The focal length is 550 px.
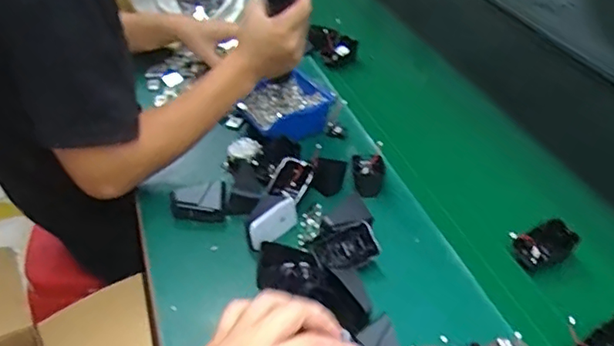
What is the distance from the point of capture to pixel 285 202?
0.658 m

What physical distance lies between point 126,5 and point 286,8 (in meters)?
0.433

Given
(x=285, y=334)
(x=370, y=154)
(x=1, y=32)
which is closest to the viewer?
(x=285, y=334)

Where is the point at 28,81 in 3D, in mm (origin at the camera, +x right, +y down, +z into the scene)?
(-342, -112, 680)

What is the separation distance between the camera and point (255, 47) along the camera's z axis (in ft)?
2.166

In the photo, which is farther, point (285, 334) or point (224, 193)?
point (224, 193)

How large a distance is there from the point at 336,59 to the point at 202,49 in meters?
0.234

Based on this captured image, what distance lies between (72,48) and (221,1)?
1.374ft

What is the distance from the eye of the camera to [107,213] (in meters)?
0.954

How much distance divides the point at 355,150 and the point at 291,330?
1.284 feet

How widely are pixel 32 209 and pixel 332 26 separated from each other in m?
0.588

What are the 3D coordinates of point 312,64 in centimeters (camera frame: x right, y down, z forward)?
(1.0, -18.5, 94.3)

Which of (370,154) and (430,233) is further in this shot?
(370,154)

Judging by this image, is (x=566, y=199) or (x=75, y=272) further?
(x=75, y=272)

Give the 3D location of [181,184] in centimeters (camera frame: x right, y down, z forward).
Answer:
(-16.1, 1.4, 71.0)

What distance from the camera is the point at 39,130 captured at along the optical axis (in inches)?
29.64

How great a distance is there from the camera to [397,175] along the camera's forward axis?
0.733 metres

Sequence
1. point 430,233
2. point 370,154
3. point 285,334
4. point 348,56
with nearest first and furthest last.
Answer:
point 285,334 → point 430,233 → point 370,154 → point 348,56

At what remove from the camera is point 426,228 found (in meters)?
0.678

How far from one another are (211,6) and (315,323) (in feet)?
2.450

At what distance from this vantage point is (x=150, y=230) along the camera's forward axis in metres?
0.697

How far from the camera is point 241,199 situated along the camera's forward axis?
69.9cm

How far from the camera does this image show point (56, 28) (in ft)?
2.066
